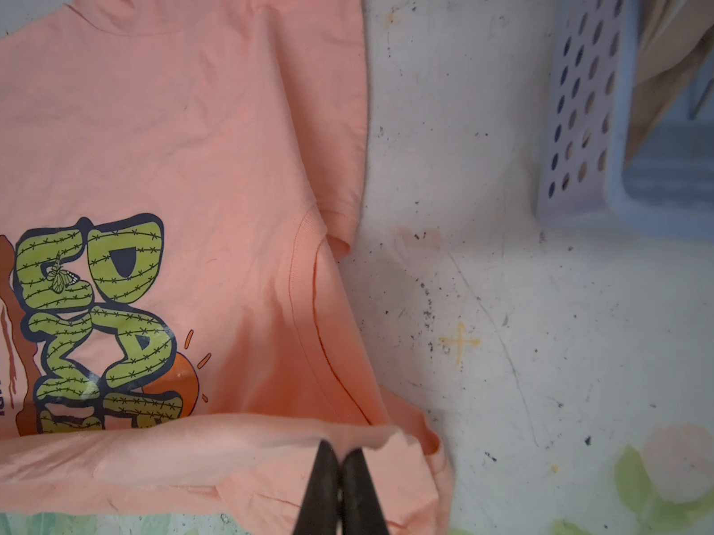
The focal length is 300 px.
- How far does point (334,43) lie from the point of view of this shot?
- Maybe 8.6 inches.
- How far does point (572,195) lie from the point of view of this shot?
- Maybe 6.0 inches.
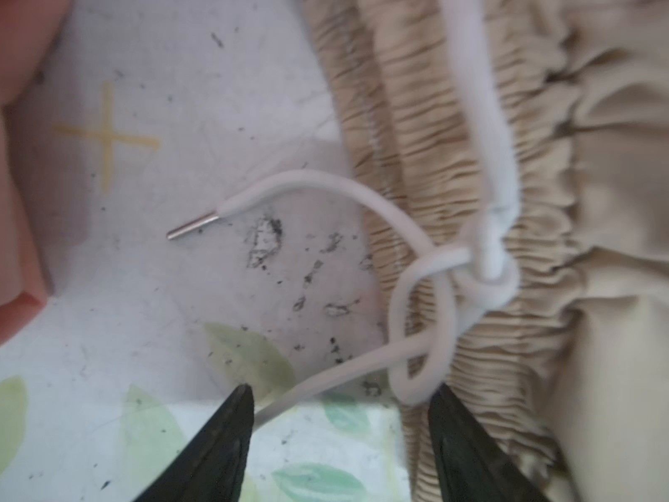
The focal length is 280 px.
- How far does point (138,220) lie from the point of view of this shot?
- Maybe 3.9 inches.
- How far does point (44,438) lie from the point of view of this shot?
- Maybe 4.6 inches.
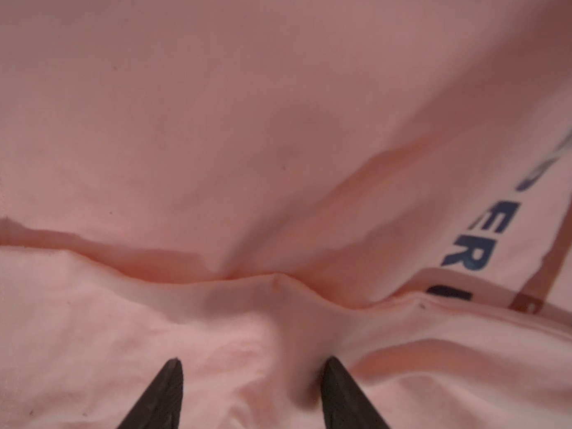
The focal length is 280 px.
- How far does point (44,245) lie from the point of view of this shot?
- Maybe 4.6 inches.
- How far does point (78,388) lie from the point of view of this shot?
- Maybe 5.0 inches.
